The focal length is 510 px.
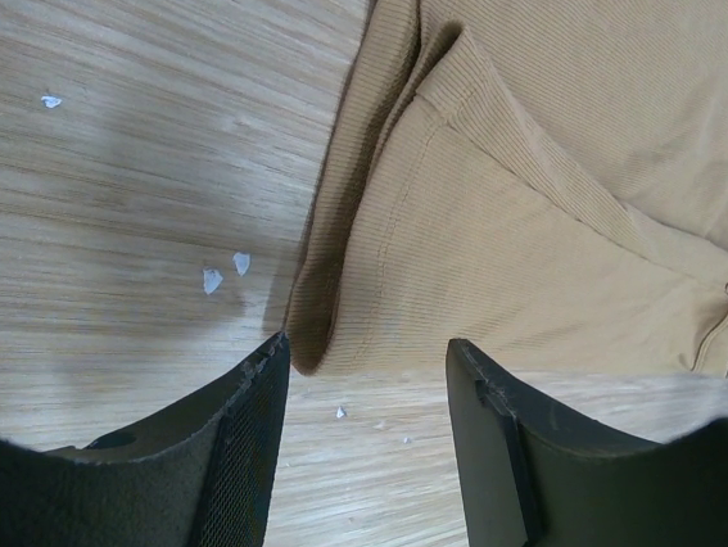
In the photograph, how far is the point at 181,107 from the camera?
0.13 m

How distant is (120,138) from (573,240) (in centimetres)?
20.1

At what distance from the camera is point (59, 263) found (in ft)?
0.42

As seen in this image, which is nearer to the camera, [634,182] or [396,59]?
[396,59]

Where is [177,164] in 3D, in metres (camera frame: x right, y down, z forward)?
(-0.049, -0.029, 0.136)

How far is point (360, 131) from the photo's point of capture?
0.539 ft

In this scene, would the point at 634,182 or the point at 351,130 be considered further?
the point at 634,182

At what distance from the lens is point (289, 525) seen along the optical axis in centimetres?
20.1

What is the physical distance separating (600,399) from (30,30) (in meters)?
0.35

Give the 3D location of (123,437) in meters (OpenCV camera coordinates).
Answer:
(-0.036, 0.025, 0.077)

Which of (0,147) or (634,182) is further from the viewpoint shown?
(634,182)

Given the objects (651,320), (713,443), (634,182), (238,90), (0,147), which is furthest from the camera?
(651,320)

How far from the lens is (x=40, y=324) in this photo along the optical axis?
129 millimetres

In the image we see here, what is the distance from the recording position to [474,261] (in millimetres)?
211

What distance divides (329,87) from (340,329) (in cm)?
8.0

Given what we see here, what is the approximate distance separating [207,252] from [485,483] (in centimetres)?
9.8

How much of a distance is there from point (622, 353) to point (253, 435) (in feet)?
0.95

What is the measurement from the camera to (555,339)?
26.8 centimetres

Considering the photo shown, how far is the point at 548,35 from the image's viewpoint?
199 mm

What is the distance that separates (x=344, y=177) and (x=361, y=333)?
56 mm

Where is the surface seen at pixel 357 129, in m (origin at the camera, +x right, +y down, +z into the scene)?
(-0.002, -0.047, 0.164)

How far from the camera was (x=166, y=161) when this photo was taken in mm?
134

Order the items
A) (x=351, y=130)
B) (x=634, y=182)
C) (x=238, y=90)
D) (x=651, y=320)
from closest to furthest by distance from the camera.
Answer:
1. (x=238, y=90)
2. (x=351, y=130)
3. (x=634, y=182)
4. (x=651, y=320)
